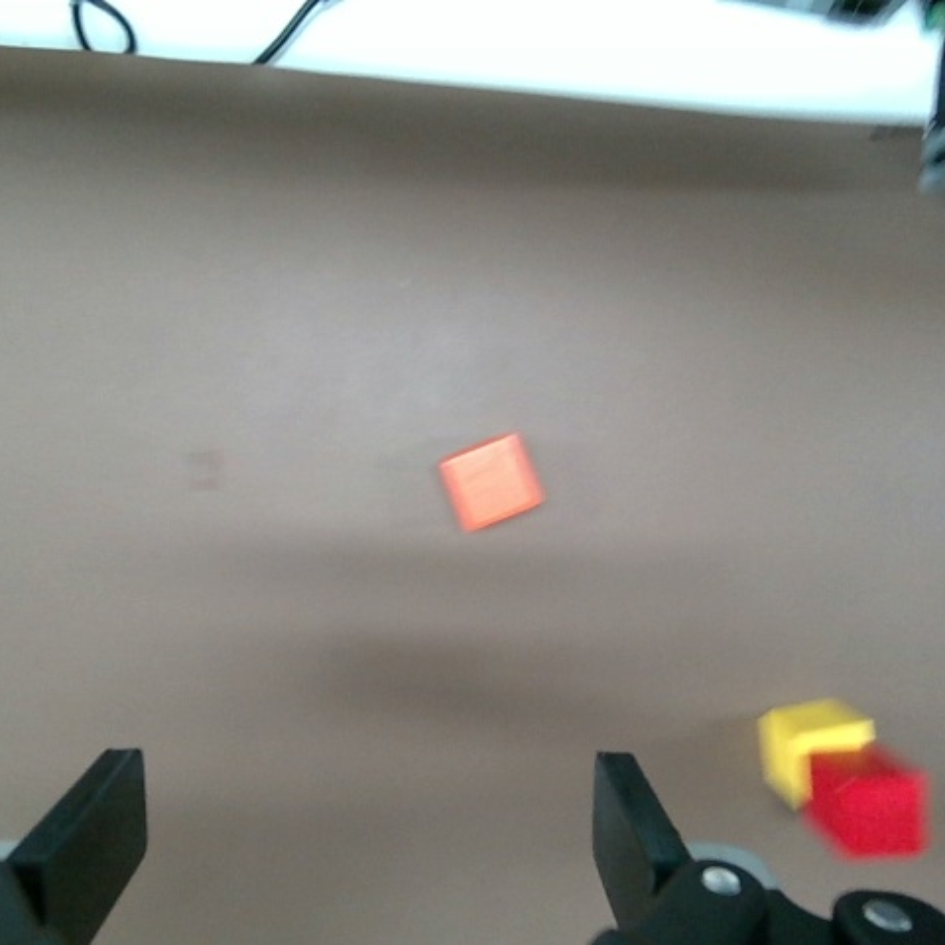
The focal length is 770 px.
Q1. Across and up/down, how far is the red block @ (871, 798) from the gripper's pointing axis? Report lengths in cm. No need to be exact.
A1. 29 cm right, 16 cm down

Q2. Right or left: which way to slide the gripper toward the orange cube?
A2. Right

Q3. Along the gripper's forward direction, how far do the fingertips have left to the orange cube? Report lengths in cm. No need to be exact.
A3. 35 cm

